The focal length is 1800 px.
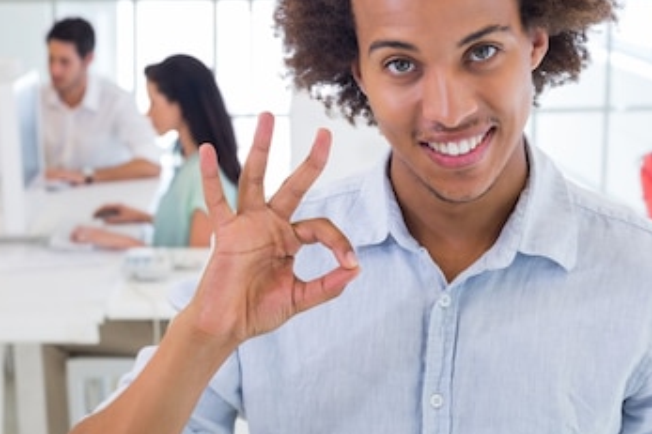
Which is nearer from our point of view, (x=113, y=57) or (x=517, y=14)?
(x=517, y=14)

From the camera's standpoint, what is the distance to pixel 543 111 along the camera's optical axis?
6397 mm

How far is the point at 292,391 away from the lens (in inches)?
58.2

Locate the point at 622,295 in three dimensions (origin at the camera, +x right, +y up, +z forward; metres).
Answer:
(0.24, -0.06, 1.45)

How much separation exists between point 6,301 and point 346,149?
186cm

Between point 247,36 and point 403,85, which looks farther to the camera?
point 247,36

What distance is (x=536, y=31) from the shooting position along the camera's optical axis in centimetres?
149

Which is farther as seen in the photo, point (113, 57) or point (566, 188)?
point (113, 57)

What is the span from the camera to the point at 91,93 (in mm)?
5501

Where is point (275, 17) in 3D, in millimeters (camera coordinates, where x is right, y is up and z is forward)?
(-45, 177, 1596)

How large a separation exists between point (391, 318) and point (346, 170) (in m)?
3.72

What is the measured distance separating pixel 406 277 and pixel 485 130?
151 mm

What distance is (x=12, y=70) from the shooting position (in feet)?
16.0

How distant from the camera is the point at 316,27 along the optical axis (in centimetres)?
154

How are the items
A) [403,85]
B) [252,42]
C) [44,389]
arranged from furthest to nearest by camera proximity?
[252,42], [44,389], [403,85]

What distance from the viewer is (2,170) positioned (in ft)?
13.9

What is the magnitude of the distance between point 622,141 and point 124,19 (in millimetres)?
1807

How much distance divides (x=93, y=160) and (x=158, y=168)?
28 cm

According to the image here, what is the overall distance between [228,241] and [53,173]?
13.1 feet

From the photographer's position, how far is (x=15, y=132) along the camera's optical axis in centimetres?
413

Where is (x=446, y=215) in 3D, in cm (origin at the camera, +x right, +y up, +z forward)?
(10, 0, 151)

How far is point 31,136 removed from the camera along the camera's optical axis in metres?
4.36

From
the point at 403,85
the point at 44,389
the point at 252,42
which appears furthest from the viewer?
the point at 252,42
